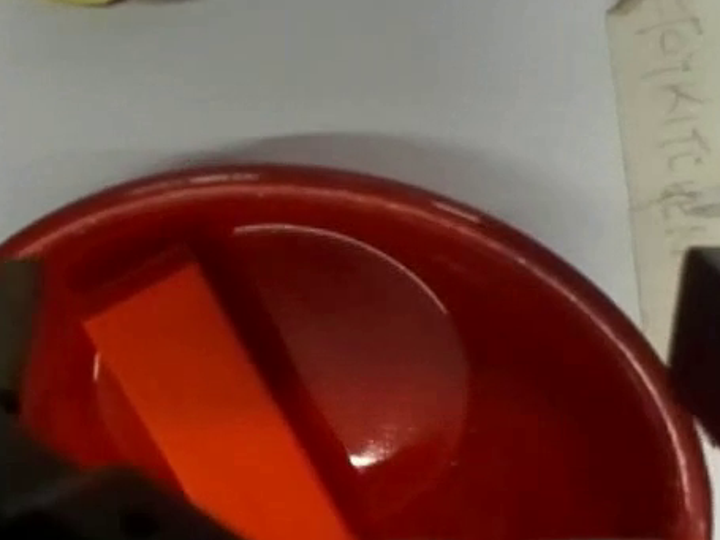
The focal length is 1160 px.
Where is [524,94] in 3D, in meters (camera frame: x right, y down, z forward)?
(0.033, -0.037, 0.247)

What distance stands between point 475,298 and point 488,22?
56 millimetres

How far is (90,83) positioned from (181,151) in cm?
2.5

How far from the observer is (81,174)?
25.4 cm

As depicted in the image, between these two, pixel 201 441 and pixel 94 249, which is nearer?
pixel 94 249

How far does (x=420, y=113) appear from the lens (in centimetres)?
24.9

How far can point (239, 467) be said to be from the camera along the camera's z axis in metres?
0.264

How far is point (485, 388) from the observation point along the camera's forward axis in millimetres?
271

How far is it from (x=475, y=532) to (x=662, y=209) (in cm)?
8.3

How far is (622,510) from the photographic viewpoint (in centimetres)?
23.9

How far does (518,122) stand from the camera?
250 mm

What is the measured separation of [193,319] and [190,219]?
35 millimetres

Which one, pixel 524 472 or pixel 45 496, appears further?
pixel 524 472

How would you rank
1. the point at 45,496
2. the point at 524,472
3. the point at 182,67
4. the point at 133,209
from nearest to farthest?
the point at 45,496 < the point at 133,209 < the point at 182,67 < the point at 524,472

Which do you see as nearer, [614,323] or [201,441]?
[614,323]

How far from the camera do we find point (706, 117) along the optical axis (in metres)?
0.250

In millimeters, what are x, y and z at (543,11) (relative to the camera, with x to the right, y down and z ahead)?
(36, -52, 239)

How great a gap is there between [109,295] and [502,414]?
9.1 cm

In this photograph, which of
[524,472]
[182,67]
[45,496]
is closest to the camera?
[45,496]

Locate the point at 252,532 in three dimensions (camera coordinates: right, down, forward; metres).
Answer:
(-0.025, 0.060, 0.270)

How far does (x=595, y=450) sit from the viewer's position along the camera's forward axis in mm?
243

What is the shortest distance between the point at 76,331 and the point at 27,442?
0.485 feet

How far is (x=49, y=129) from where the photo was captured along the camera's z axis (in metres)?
0.249
